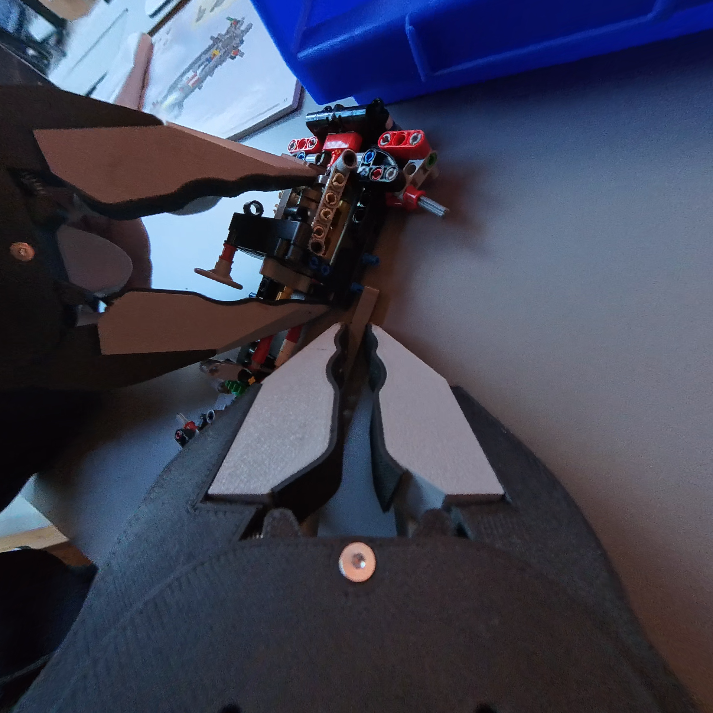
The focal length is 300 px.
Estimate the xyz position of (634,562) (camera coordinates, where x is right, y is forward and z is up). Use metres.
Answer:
(0.088, 0.094, -0.065)

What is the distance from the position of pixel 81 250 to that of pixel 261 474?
129 mm

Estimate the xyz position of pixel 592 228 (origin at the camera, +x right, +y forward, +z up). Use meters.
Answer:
(0.090, 0.114, 0.049)

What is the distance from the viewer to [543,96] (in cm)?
13.0

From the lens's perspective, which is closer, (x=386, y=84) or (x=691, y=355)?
(x=691, y=355)

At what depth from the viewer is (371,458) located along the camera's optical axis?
144 mm

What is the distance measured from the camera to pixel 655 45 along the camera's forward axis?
0.369ft

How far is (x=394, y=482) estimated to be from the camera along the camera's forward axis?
0.231 ft

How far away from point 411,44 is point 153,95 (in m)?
0.369

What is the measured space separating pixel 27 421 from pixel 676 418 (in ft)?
1.476

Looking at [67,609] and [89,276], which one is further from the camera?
[67,609]

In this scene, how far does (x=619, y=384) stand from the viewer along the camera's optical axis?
0.103 m

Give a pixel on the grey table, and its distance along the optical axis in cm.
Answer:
(559, 270), 11.7 cm

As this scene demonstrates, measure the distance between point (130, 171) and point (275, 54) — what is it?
0.203 meters

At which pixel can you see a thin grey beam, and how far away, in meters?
(366, 308), 0.155 meters

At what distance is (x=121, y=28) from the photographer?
0.444m

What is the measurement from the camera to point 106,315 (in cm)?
11.5

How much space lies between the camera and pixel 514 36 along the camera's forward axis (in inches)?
4.20

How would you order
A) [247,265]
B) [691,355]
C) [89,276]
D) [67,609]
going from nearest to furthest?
[691,355], [89,276], [247,265], [67,609]
